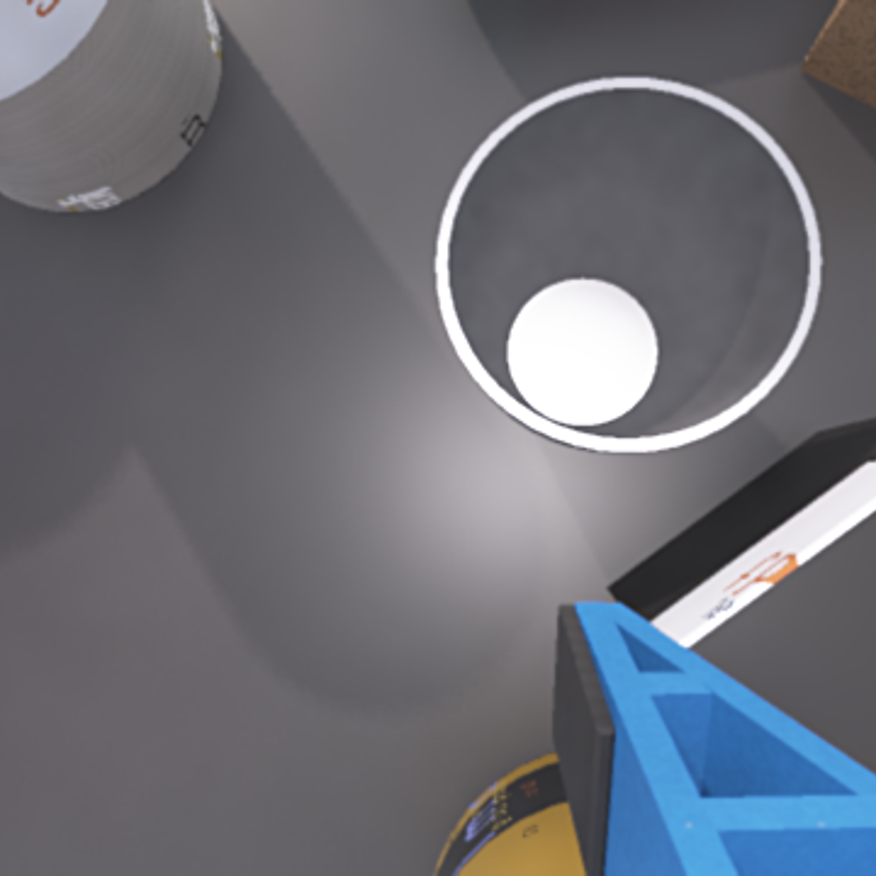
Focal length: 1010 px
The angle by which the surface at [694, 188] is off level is 85 deg.
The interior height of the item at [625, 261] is 0.078 metres.
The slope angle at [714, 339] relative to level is 83 deg.
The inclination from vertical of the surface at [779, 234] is 2 deg.
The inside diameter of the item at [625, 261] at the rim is 0.049 metres.
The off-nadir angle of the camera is 6 deg.
